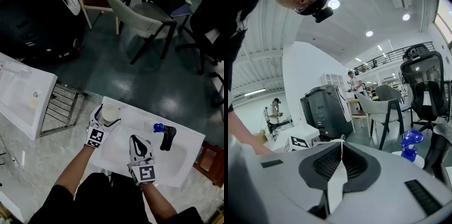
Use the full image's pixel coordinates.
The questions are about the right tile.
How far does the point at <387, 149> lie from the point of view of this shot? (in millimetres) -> 695 millimetres.
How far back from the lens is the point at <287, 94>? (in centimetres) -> 105 centimetres.
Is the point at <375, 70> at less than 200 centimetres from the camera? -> No.
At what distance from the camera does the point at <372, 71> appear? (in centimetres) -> 453 centimetres.
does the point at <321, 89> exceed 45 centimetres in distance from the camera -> Yes.
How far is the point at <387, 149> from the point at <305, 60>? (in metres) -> 3.28 metres.
